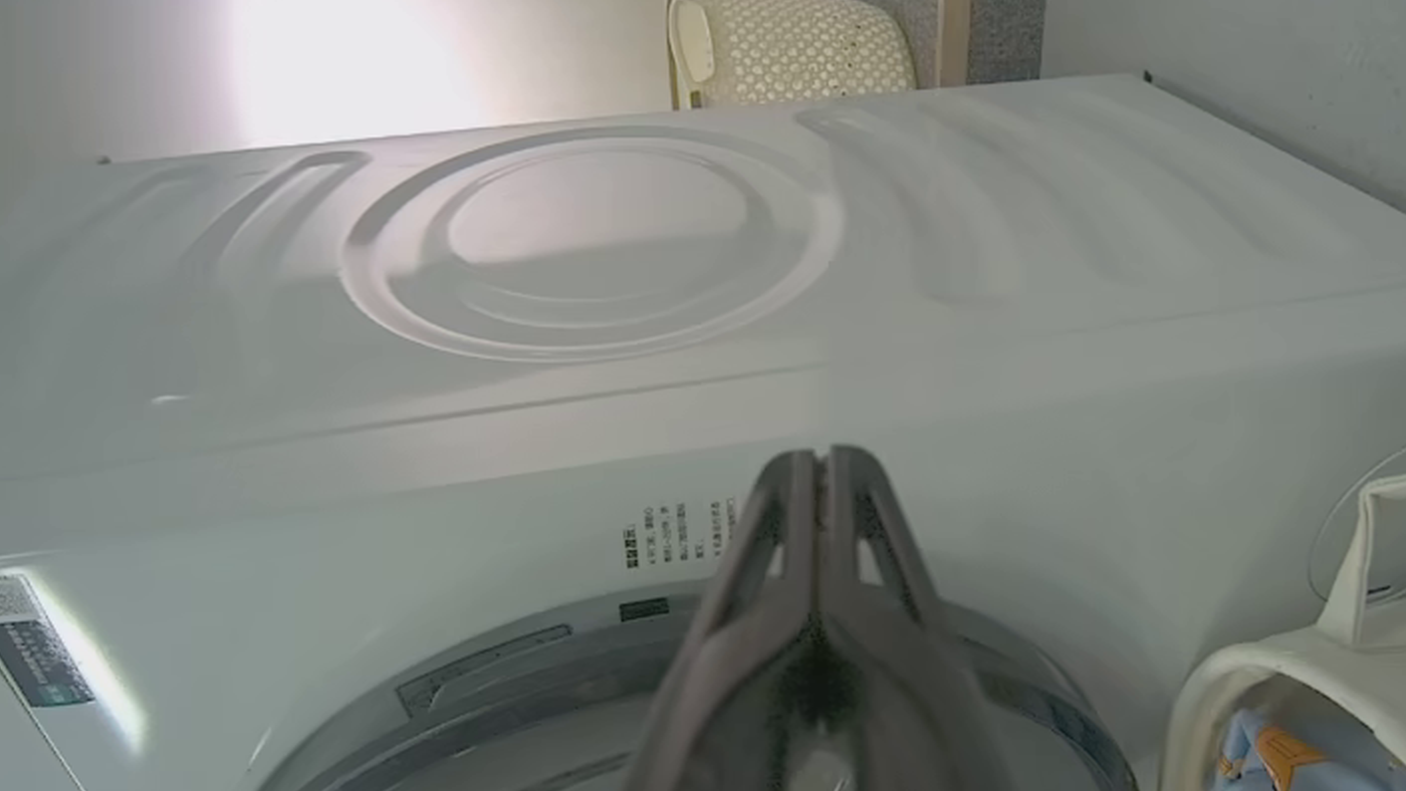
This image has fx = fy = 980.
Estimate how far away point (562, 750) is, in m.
0.379
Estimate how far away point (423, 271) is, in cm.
48.8
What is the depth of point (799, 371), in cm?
42.0
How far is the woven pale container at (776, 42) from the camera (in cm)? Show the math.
Physical size ≈ 25.2 cm
Edge pixels: (669, 47), (904, 37)
Size in the image = √((904 − 669)² + (47 − 37)²) = 235 px
Depth = focal length × physical size / size in the image = 980 × 25.2 / 235 = 105.1 cm
